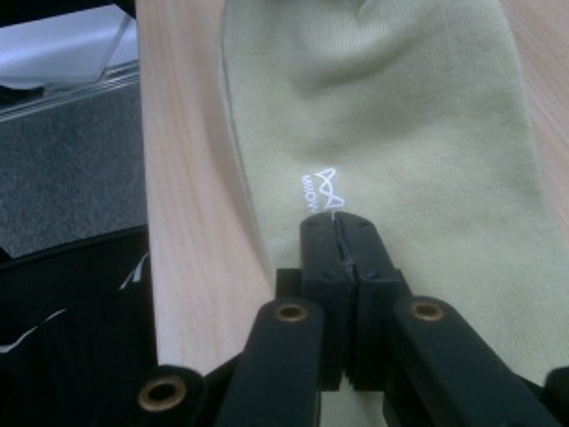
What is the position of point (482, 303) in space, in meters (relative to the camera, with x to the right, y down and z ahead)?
(0.052, 0.024, 0.105)

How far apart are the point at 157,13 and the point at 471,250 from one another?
0.18 m

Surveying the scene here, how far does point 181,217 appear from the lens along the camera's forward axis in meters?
0.13

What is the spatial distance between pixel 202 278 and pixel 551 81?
14.0 cm

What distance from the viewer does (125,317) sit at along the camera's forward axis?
20.9 centimetres

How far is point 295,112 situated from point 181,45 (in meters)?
0.08

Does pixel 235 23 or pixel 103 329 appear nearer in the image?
pixel 235 23

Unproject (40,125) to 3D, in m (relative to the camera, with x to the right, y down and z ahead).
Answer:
(-0.638, -0.229, 1.077)

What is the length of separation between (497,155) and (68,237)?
94.6cm

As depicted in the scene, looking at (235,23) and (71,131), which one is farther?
(71,131)

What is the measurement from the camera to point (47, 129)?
106.5cm

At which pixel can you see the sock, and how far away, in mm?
(405, 125), 110 mm

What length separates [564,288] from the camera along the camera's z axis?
105 mm

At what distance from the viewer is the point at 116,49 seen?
1.16 meters

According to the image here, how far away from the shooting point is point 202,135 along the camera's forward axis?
0.15 m

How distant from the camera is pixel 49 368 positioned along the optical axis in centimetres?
19.7

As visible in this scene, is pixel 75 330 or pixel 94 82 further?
pixel 94 82

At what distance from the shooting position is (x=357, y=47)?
0.437 feet
